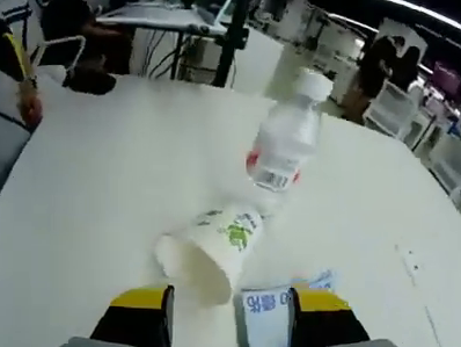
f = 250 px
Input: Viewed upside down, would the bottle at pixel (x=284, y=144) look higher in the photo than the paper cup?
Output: no
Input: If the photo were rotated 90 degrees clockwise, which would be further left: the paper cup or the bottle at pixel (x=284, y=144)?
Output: the paper cup
